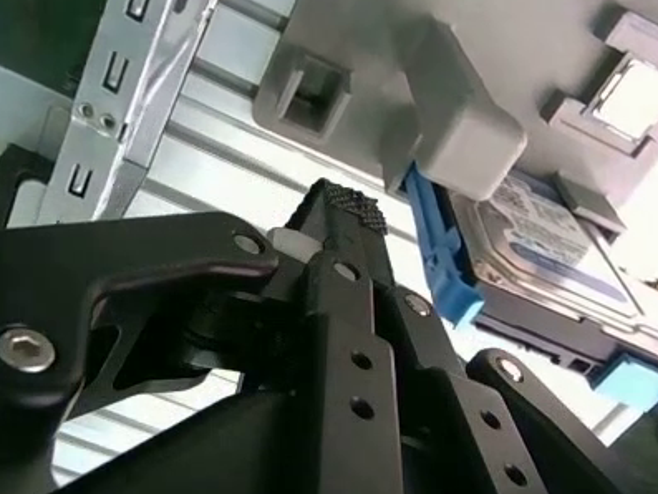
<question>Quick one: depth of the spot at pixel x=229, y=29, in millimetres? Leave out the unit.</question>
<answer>344</answer>
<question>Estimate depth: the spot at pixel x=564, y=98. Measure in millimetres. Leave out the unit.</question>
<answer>346</answer>
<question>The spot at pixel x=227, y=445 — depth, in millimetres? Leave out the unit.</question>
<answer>77</answer>
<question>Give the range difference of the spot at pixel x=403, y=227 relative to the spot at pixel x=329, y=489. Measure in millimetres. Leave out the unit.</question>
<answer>341</answer>
